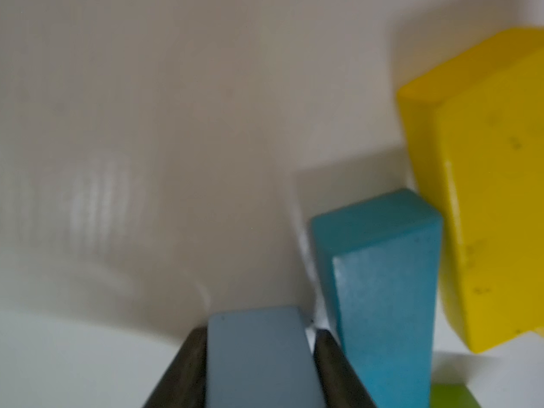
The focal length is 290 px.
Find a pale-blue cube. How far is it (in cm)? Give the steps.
Location: (261, 369)
Endpoints: (206, 372), (317, 372)
Size in pixels = 317 - 206 = 111 px
Physical size ≈ 2.9 cm
Distance = focal length · physical size / size in pixels = 290 · 2.9 / 111 = 7.6 cm
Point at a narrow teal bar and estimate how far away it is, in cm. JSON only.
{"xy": [385, 303], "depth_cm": 7.7}
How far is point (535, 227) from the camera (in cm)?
7.5
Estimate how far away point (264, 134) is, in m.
0.07
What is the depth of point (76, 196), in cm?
6.9
